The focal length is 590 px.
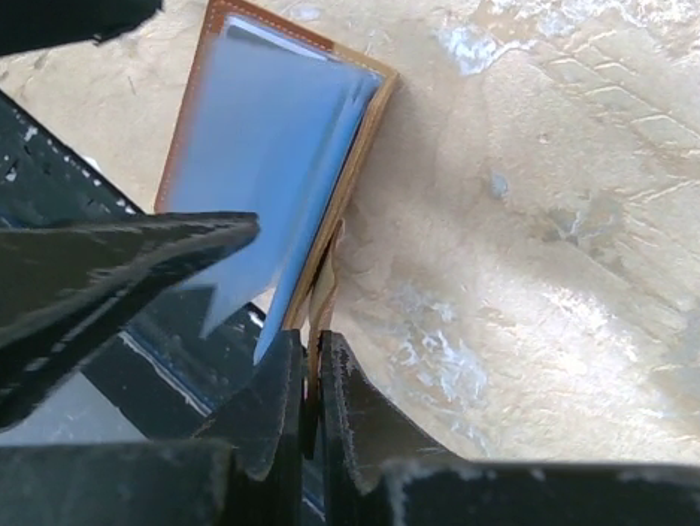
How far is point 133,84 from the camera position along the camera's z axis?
0.269 meters

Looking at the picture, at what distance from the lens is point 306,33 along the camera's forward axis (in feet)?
0.737

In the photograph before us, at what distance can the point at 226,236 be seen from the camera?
0.135 m

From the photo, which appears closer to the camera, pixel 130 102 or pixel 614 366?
pixel 614 366

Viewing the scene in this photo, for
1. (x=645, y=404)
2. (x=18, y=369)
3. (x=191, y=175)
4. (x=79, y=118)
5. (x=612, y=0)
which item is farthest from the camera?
(x=79, y=118)

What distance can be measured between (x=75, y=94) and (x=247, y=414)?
0.836 ft

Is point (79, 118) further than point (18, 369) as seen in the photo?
Yes

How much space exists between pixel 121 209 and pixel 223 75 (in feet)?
0.311

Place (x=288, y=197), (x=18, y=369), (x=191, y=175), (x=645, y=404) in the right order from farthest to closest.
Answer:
(x=191, y=175), (x=288, y=197), (x=645, y=404), (x=18, y=369)

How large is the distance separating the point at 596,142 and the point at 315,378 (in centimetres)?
12.7

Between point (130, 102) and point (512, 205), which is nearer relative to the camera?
point (512, 205)

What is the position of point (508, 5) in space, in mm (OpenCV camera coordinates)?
(51, -83, 193)

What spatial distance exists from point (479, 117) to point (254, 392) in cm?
14.2

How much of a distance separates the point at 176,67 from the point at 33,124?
105 mm

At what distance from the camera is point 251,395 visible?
99mm

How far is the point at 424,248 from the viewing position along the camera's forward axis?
22.7 centimetres

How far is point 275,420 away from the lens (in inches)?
3.43

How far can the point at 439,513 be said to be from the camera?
3.1 cm

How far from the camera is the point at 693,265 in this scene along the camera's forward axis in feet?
0.622

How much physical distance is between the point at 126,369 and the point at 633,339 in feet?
0.804

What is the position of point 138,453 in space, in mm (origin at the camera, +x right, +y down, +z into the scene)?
(-12, 11, 33)

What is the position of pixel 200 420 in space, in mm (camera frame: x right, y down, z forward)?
(-76, 80, 294)

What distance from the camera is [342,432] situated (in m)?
0.083
